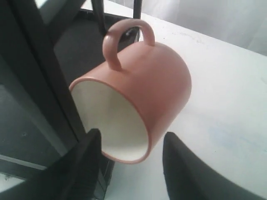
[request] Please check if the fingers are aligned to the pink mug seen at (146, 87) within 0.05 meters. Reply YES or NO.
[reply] YES
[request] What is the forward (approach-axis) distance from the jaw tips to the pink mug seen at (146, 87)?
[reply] 4.6 centimeters
